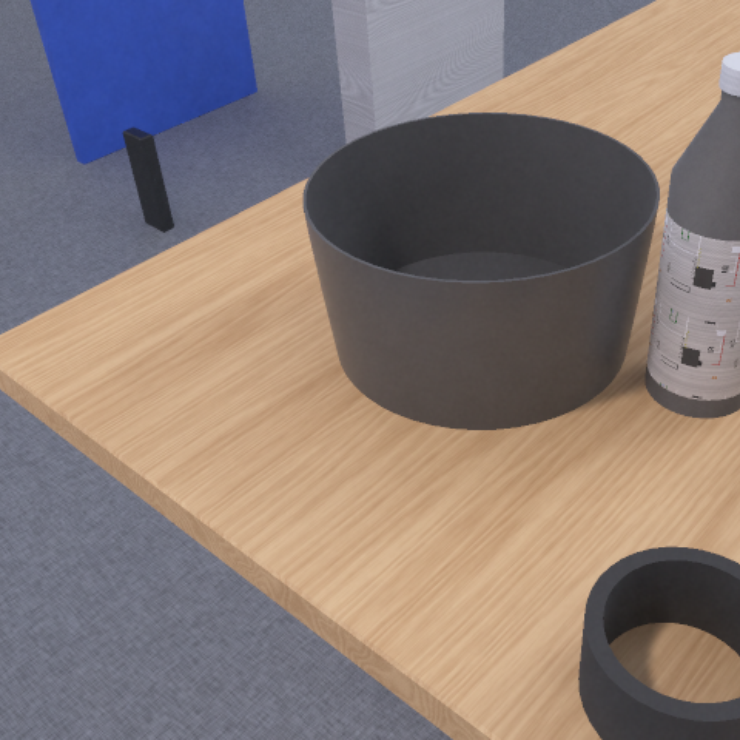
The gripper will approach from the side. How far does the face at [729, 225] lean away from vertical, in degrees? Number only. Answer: 0
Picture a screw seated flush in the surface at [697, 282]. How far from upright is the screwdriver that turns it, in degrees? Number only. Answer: 90
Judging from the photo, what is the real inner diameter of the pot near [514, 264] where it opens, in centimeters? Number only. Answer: 22.1
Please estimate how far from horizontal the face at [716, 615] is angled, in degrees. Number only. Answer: 90
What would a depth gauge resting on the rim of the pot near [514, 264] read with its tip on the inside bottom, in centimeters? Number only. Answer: 11.2
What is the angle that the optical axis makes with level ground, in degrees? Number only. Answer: 38
